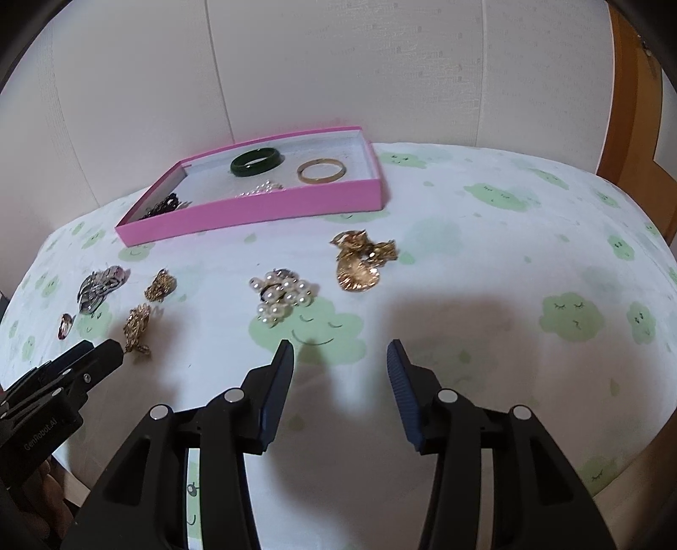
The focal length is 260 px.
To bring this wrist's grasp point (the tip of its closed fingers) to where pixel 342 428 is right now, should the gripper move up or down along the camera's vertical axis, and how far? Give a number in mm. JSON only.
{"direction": "down", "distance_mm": 30}

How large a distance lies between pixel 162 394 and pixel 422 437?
144mm

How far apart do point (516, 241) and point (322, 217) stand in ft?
0.552

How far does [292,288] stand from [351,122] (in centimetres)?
29.8

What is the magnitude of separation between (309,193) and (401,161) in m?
0.153

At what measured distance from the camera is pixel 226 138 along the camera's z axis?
33.5cm

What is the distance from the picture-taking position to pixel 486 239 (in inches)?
7.17

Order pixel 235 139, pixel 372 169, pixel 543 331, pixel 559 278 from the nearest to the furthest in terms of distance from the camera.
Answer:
pixel 543 331
pixel 559 278
pixel 372 169
pixel 235 139

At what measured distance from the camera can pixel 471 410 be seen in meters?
0.065

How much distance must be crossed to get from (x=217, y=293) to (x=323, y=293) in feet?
0.251

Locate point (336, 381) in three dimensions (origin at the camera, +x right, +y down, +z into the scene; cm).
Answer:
(-0.1, 4.8, 12.3)

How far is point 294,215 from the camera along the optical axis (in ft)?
0.712

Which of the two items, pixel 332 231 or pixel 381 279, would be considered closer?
pixel 381 279

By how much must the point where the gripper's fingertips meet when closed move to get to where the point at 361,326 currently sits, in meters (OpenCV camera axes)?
(0.012, -0.013, 0.014)

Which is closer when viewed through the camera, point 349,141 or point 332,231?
point 332,231

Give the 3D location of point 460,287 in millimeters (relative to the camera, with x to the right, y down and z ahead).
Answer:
(79, 2, 154)

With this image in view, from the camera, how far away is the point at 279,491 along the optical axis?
8.6 cm

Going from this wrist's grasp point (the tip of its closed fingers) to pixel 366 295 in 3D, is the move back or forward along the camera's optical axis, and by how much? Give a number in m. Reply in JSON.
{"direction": "forward", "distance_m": 0.028}

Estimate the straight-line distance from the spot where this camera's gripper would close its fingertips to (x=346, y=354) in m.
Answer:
0.005

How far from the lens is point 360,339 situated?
13.7cm

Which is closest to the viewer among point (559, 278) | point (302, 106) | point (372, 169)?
point (559, 278)

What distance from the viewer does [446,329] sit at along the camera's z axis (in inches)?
5.33

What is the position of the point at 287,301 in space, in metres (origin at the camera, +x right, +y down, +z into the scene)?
(-0.031, 0.011, 0.156)

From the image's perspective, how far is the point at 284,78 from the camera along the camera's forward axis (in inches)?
10.75

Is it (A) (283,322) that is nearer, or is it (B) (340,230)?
(A) (283,322)

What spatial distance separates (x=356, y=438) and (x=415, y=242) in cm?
14.0

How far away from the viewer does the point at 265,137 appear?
341 mm
